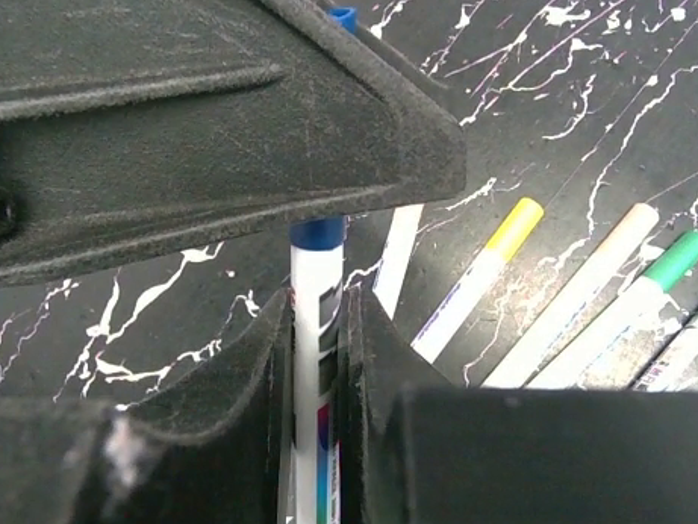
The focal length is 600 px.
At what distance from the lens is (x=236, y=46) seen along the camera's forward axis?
85mm

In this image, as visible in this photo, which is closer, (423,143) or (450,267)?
(423,143)

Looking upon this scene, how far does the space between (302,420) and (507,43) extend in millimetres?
238

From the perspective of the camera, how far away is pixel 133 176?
0.301 ft

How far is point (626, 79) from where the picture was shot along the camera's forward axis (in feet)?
0.91

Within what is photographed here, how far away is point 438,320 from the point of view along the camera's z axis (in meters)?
0.28

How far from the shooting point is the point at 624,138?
276 mm

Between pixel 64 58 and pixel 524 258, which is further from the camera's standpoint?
pixel 524 258

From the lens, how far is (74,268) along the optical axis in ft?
0.28

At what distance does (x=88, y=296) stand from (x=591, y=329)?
0.25 metres

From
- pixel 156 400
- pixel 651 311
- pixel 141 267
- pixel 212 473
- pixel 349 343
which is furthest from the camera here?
pixel 141 267

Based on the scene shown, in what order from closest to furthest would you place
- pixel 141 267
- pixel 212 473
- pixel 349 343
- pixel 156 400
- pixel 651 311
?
pixel 212 473 → pixel 156 400 → pixel 349 343 → pixel 651 311 → pixel 141 267

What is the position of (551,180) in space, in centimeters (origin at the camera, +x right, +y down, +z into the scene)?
(9.6, -3.9, 28.0)

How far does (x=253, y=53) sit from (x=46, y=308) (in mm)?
290

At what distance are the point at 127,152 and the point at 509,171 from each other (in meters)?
0.23

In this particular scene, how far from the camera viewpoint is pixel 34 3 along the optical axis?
0.261 ft

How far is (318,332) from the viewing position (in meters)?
0.12

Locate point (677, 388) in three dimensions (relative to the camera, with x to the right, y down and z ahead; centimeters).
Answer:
(14.3, 5.5, 25.8)

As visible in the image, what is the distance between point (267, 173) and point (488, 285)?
19.7 centimetres

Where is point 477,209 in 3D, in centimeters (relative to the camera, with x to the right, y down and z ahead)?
(6.2, -2.5, 28.6)

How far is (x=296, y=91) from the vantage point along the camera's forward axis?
0.291 feet

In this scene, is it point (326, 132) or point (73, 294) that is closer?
point (326, 132)

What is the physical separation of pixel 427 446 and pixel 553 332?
0.25 m
